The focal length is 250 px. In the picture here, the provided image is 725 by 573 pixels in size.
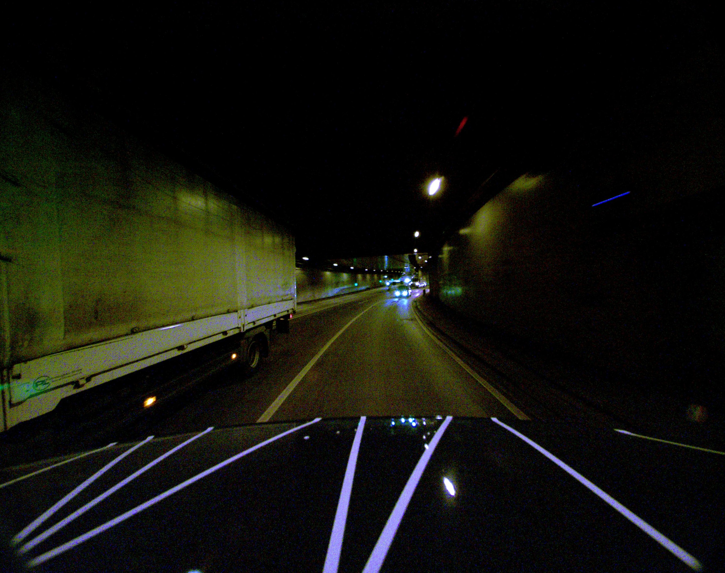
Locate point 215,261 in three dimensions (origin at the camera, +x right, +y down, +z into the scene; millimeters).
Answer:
(-1940, -361, 3321)

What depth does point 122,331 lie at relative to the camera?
6.80ft

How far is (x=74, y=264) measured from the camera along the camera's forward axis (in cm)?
176

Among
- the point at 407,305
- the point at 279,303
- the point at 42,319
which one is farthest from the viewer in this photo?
the point at 407,305

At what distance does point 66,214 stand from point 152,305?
3.04 feet

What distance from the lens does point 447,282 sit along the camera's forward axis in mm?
16384

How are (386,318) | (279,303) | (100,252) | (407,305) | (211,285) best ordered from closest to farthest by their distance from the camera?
1. (100,252)
2. (211,285)
3. (279,303)
4. (386,318)
5. (407,305)

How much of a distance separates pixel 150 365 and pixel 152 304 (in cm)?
56

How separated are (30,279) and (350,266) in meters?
42.1

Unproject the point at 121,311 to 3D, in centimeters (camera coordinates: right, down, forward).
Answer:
(-197, 18, 207)

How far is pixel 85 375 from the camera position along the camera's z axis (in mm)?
1813

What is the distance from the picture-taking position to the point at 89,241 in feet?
6.06

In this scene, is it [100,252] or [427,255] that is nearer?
[100,252]

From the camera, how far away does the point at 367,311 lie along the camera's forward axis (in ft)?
56.7

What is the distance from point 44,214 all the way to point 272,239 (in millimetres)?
3660

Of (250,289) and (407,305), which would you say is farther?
(407,305)

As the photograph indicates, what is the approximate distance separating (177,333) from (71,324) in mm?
963

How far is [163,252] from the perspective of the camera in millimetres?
2493

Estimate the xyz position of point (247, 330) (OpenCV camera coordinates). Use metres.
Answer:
(-1.85, 0.64, 4.05)

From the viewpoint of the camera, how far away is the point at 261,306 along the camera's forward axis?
4.64 metres

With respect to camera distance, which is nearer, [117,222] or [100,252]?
[100,252]

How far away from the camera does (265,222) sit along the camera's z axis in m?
4.75

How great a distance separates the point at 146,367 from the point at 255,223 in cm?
288
